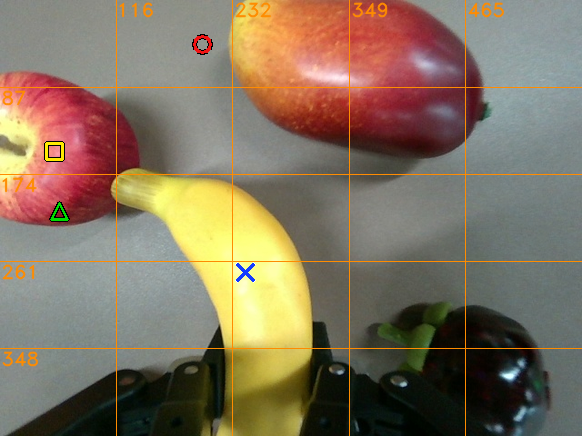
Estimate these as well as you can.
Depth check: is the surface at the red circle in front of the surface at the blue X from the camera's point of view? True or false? false
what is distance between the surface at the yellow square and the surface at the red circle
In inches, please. 4.0
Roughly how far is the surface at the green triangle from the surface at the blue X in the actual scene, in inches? 3.6
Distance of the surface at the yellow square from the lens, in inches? 5.7
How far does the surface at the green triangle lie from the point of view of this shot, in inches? 6.0
